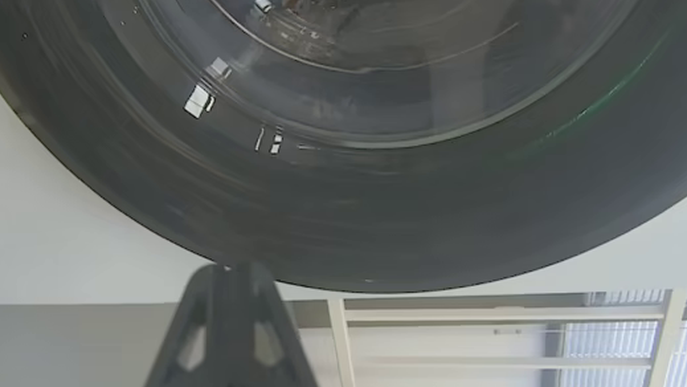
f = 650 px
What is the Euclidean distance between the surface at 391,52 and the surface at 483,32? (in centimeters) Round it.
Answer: Approximately 5cm
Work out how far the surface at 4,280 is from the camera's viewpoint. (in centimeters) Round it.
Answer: Approximately 51cm
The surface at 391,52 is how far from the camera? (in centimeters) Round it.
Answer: Approximately 39cm
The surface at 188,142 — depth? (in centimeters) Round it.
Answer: Approximately 38cm
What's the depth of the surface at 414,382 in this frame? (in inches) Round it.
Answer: Approximately 66in
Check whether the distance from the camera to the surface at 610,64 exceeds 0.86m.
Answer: No
